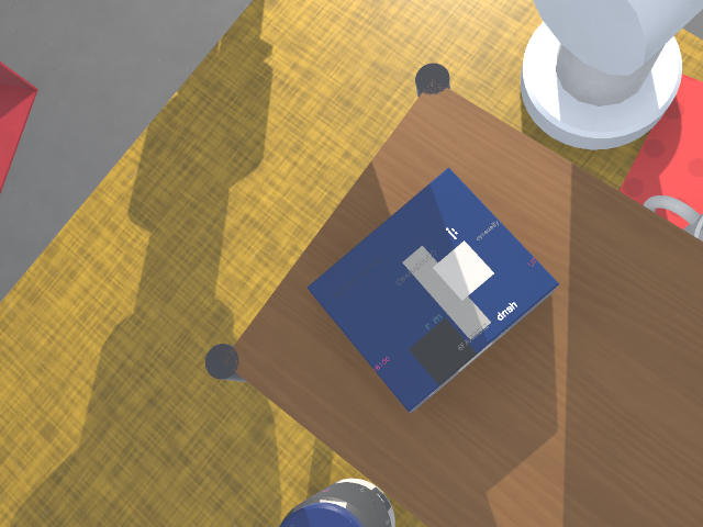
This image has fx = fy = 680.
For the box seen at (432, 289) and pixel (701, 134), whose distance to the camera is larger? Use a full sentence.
Of the box seen at (432, 289) and pixel (701, 134), the one farther from the camera is pixel (701, 134).

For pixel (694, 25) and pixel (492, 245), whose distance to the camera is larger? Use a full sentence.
Of pixel (694, 25) and pixel (492, 245), the one farther from the camera is pixel (694, 25).

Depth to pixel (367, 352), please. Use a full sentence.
Pixel (367, 352) lies at roughly 11.7 inches from the camera.

